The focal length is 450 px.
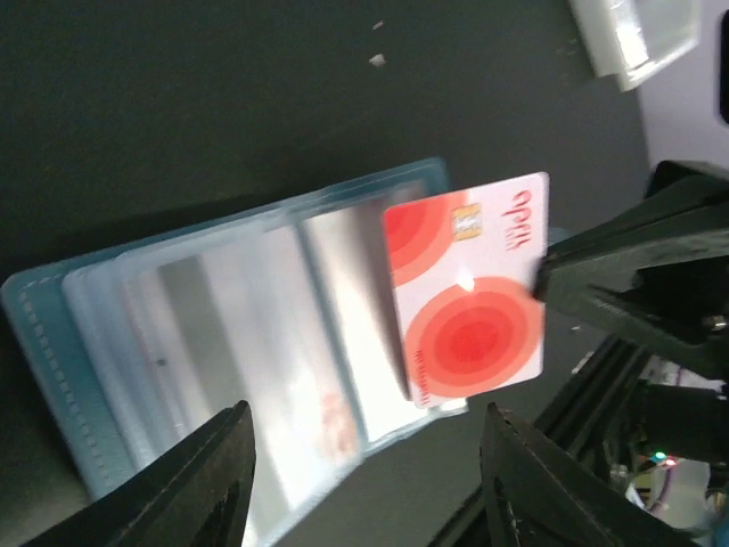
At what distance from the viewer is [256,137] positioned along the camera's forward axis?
15.8 centimetres

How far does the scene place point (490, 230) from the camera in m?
0.15

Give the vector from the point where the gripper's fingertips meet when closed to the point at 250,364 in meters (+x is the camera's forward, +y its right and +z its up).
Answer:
(0.036, -0.035, 0.008)

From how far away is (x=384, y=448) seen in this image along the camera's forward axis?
7.54 inches

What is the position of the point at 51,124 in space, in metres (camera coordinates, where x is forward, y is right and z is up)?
(0.115, -0.082, 0.040)

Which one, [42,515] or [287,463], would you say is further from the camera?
[287,463]

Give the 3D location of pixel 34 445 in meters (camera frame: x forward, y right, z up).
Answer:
(0.107, -0.080, -0.041)

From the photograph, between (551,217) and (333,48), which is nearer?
(333,48)

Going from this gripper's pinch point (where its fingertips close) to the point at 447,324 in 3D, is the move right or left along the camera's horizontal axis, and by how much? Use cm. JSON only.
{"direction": "right", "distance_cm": 2.8}

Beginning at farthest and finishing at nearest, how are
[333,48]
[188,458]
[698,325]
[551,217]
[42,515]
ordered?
[551,217] > [333,48] > [698,325] > [42,515] > [188,458]

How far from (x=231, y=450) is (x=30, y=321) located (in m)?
0.07

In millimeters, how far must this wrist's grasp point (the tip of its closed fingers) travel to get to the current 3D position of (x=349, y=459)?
70

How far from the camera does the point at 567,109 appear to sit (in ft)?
1.22

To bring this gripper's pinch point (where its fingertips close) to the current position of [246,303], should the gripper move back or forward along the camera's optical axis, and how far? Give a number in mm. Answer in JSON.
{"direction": "forward", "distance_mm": 37}

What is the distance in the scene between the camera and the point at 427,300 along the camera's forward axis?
0.503ft

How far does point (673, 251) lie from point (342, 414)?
123 mm

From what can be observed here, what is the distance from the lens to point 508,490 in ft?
0.26

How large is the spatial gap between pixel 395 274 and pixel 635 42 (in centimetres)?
39.6

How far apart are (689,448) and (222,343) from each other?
41.4 centimetres

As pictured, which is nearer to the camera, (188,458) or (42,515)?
(188,458)

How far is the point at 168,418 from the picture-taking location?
0.12 m

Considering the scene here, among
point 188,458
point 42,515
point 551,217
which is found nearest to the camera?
point 188,458

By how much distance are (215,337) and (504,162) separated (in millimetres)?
225

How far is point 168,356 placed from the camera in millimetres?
116

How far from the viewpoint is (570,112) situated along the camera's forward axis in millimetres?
373

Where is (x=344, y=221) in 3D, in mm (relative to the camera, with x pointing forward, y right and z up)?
(160, -8, 20)
